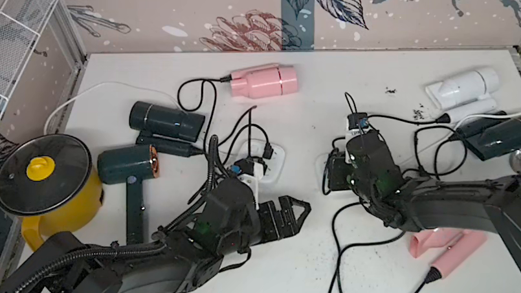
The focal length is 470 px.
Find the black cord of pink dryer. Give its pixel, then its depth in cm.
(224, 79), 114.4 cm
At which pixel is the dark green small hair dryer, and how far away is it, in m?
(173, 132), 1.036 m
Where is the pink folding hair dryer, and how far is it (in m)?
(265, 80), 1.098 m
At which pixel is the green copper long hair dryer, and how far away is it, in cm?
(131, 165), 94.4 cm
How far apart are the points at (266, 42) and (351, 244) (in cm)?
58.2
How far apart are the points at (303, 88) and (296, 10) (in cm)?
20.1
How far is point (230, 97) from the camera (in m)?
1.130
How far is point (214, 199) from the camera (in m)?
0.683
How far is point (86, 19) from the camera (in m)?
1.193
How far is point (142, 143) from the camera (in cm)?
103.0
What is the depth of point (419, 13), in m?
1.193
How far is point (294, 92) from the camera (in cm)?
112.4
